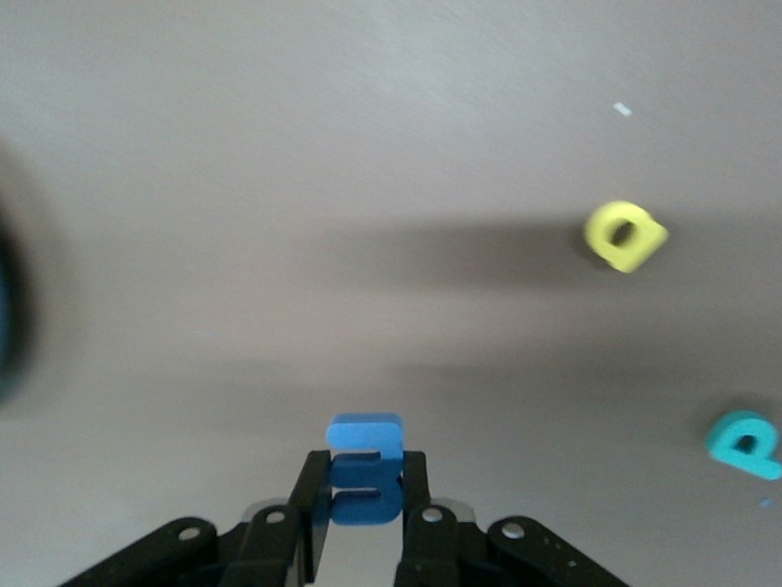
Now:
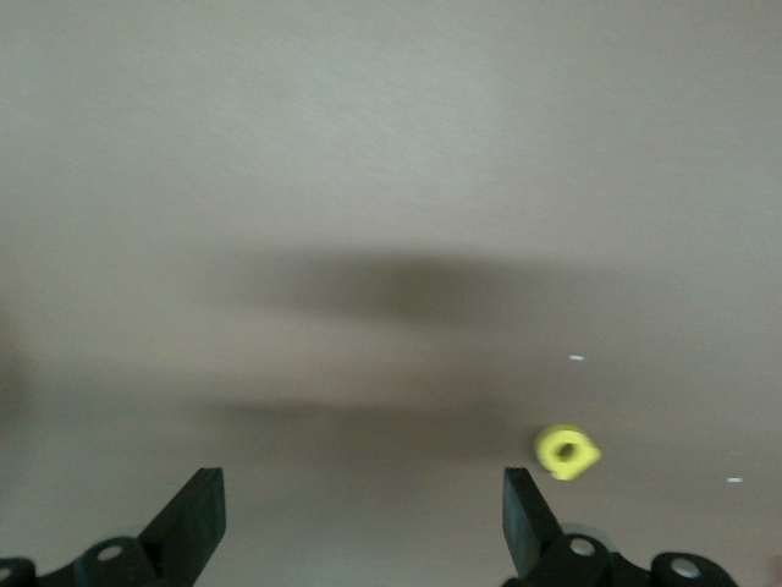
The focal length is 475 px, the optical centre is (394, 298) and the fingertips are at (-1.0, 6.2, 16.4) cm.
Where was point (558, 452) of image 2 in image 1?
[612, 236]
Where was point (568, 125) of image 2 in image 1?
out of view
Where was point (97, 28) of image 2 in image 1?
out of view
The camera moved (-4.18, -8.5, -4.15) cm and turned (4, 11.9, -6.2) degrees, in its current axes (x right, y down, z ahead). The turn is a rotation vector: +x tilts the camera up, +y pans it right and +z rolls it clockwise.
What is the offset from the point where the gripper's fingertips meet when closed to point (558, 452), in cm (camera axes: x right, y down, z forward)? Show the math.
Match in image 1: (612, 236)
Lens distortion: small
Corrected for the turn = (612, 236) rotated by (-4, -11.9, 6.2) degrees = (504, 290)
Shift in y = 290 - 452 = -162 px
Pixels from centre = 290 - 298 = -8 px
Depth = (focal length · move down - pixels from centre · move ahead) / shift = (475 · (-8.5) - (-8) · (-4.15)) / (-162) = (-4037.5 - 33.2) / (-162) = -4070.7 / (-162) = 25.1 cm
Right of the camera = (x - centre x) · depth / focal length = (558 - 394) · 25.1 / 475 = 8.7 cm
Down from the camera = (y - centre y) · depth / focal length = (452 - 298) · 25.1 / 475 = 8.1 cm
Offset = (right, down, depth) - fingertips = (8.7, 8.1, 25.1) - (-1.0, 6.2, 16.4) = (9.7, 1.9, 8.7) cm
If I closed now, would that point be between the fingertips? no
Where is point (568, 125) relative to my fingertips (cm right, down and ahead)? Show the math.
Match in image 1: out of view, so can't triangulate
Depth by eye ≈ 21.3 cm
Right of the camera = (x - centre x) · depth / focal length = (568 - 394) · 21.3 / 475 = 7.8 cm
Down from the camera = (y - centre y) · depth / focal length = (125 - 298) · 21.3 / 475 = -7.8 cm
Offset = (right, down, depth) - fingertips = (7.8, -7.8, 21.3) - (-1.0, 6.2, 16.4) = (8.8, -14.0, 4.9) cm
If I closed now, would that point be between the fingertips? no
